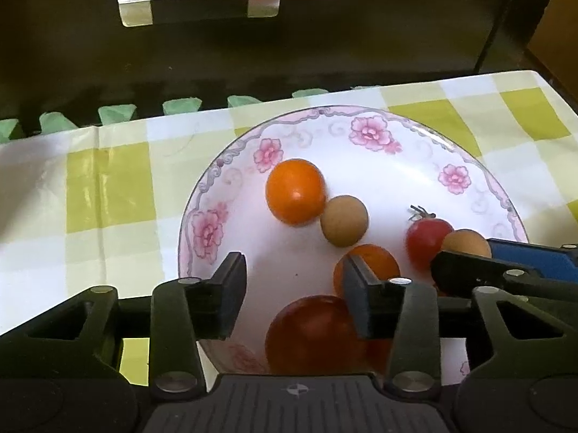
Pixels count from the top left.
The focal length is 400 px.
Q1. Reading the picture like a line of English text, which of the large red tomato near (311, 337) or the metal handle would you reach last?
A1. the large red tomato

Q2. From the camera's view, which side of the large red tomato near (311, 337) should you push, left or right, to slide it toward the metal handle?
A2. right

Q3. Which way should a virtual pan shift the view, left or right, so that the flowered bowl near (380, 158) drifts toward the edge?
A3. left

